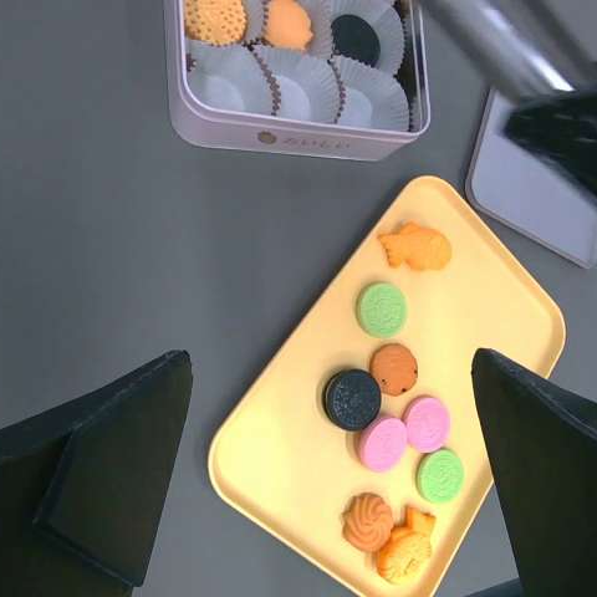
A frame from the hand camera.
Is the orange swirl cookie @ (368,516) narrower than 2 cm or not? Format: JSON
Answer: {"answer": false}
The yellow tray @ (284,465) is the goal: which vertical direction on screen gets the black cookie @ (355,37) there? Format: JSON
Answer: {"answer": "down"}
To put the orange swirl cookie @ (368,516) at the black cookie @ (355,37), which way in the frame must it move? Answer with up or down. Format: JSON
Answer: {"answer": "up"}
